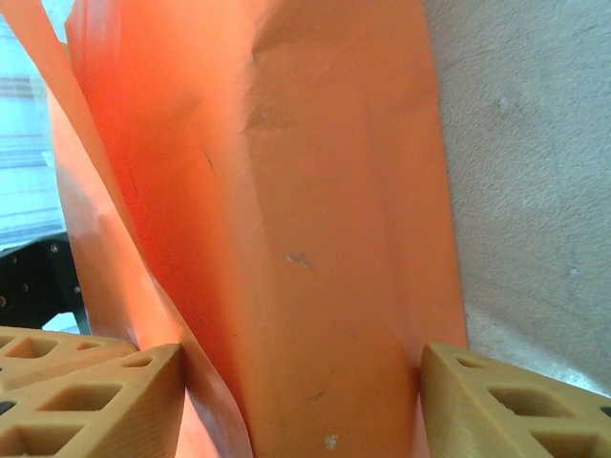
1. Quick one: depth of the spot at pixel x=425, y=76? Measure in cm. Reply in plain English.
The spot at pixel x=425, y=76 sits about 9.5 centimetres away.
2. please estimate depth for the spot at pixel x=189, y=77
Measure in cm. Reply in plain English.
7.9 centimetres or so.
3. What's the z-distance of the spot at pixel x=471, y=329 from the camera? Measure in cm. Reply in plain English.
11.0 centimetres.
